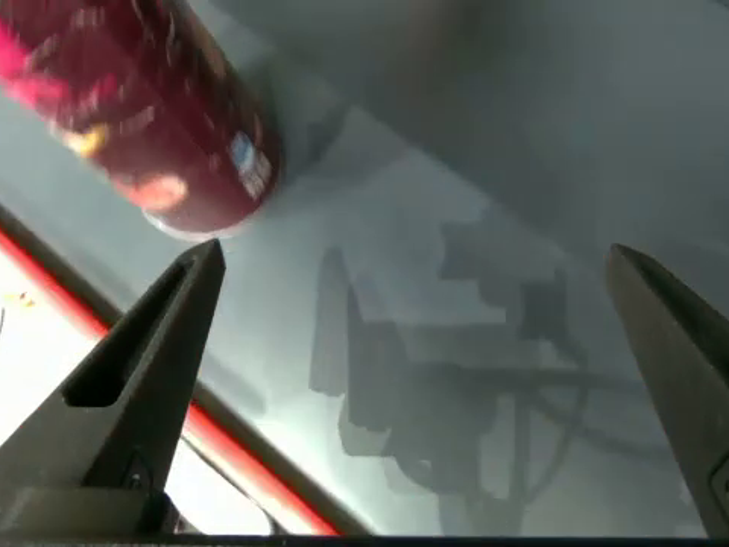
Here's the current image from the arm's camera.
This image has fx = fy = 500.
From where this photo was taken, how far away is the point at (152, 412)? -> 8.4 cm
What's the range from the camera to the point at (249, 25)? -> 26.9 cm
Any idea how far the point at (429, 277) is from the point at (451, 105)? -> 9.1 cm
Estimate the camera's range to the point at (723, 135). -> 23.5 cm
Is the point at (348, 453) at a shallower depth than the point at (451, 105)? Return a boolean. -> True
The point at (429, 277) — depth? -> 22.4 cm
